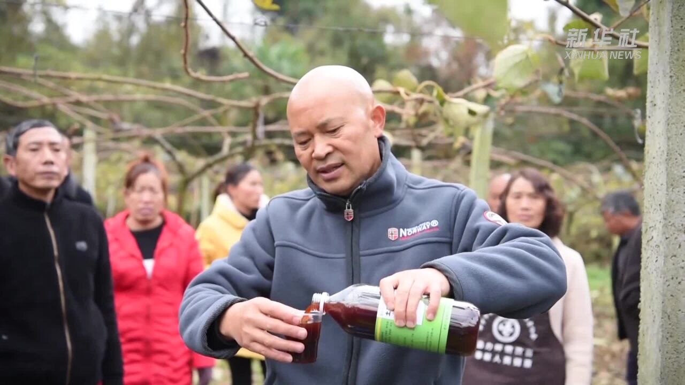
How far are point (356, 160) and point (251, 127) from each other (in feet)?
15.5

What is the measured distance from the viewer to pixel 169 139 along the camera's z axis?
13352 mm

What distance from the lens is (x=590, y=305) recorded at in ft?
11.2

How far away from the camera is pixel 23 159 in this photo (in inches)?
135

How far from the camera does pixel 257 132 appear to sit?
644 cm

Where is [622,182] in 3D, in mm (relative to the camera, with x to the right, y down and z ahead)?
(4257, -159, 11727)

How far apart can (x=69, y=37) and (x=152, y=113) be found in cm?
246

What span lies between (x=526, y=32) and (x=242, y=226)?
242 centimetres

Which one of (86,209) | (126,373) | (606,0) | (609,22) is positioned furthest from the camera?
(609,22)

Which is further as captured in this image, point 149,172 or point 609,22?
point 609,22

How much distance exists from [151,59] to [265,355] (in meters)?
15.3

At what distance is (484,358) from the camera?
333cm

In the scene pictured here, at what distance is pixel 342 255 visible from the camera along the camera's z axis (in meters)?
1.77

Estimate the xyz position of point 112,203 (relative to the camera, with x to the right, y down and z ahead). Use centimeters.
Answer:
(-367, 17, 1230)

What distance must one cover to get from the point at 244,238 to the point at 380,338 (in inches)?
21.2

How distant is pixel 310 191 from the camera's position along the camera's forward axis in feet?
6.48

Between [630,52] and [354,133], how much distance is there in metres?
1.16

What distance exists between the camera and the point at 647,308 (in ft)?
5.88

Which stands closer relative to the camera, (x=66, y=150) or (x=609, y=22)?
(x=66, y=150)

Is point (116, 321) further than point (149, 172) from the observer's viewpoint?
No

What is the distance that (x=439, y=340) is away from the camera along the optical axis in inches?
58.5

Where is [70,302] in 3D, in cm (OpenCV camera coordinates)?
(-120, 49, 340)

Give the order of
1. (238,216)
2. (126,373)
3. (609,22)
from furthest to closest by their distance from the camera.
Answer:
(609,22), (238,216), (126,373)
